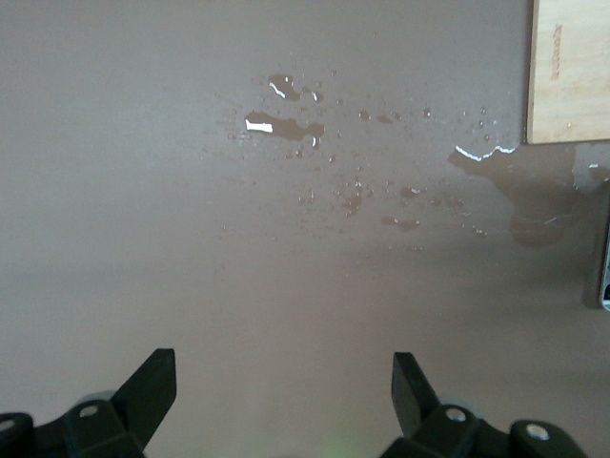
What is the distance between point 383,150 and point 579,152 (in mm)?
286

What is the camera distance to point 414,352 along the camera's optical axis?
611 millimetres

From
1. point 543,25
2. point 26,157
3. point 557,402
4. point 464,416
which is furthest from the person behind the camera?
point 557,402

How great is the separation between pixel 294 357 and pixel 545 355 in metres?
0.416

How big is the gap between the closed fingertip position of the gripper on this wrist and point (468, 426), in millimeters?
85

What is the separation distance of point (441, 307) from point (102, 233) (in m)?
0.556

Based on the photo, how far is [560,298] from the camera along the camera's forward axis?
0.583 m

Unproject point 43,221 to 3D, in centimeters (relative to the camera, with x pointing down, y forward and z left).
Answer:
(-1.8, 58.4, 42.2)

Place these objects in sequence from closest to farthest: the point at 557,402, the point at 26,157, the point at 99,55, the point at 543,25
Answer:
1. the point at 543,25
2. the point at 99,55
3. the point at 26,157
4. the point at 557,402

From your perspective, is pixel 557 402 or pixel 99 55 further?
pixel 557 402

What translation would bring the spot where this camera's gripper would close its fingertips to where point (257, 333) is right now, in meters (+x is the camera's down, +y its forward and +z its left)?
(0.104, 0.448, 0.073)

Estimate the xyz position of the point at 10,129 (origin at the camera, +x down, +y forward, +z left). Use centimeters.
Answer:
(-15.7, 55.5, 45.1)

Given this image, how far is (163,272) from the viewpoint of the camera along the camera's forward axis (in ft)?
1.954

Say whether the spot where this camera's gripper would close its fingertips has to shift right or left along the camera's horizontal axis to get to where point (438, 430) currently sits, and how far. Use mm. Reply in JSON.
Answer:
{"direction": "right", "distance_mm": 45}

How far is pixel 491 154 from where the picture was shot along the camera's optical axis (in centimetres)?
54.0

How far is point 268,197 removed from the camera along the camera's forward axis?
0.565m

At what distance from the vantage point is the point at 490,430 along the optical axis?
0.348 ft

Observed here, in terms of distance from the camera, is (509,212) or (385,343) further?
(385,343)

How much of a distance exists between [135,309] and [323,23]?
0.529 meters

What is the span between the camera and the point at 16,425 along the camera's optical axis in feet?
0.315

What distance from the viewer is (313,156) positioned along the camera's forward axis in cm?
55.0

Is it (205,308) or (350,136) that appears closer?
(350,136)

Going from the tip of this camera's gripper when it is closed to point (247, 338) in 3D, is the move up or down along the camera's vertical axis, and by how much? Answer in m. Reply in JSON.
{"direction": "down", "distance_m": 0.113}

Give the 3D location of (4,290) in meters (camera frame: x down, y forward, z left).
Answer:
(0.096, 0.610, 0.506)

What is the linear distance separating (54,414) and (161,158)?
1.658 feet

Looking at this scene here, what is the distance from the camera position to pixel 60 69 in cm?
53.5

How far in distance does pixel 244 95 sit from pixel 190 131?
0.097m
